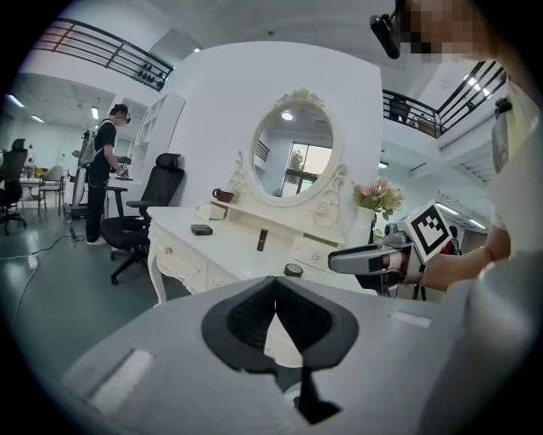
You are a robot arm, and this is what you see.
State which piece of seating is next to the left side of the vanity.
A black office chair
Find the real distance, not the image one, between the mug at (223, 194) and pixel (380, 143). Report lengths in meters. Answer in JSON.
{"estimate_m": 0.885}
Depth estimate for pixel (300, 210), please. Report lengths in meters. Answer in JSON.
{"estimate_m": 0.628}
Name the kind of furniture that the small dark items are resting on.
A white dressing table
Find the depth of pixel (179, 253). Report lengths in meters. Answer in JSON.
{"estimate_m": 0.387}
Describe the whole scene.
A white vanity with an ornate oval mirror stands against a white partition in a large indoor space with railings above. A few small dark items and a cup are on the vanity, with pink and cream flowers to its right. A person wearing a device with a square black-and-white marker is close by on the right, and another person in dark clothes stands in the background on the left near a black office chair.
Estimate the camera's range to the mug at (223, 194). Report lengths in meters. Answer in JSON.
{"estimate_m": 0.668}
